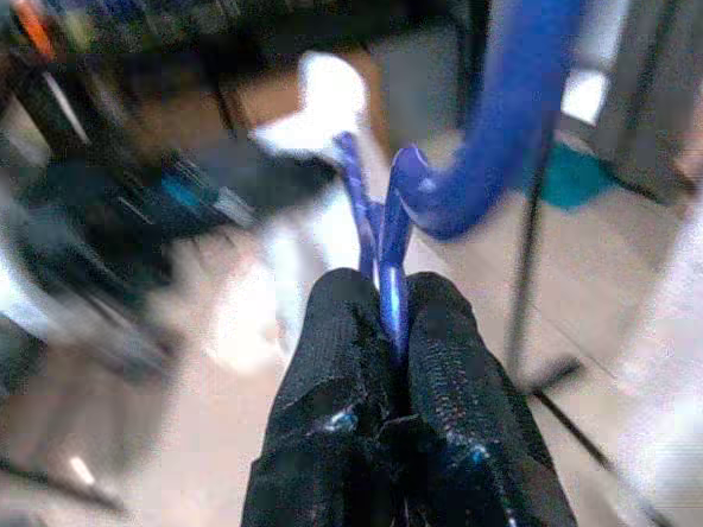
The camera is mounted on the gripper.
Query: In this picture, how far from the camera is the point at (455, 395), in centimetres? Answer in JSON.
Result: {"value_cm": 6.1}
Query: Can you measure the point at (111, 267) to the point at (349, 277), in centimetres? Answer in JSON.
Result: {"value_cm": 10.1}
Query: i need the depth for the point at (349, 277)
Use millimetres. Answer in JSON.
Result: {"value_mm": 84}
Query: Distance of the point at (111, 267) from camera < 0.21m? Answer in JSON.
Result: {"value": true}
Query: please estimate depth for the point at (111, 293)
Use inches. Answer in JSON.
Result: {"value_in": 6.1}
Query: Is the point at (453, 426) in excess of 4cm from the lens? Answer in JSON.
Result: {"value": true}
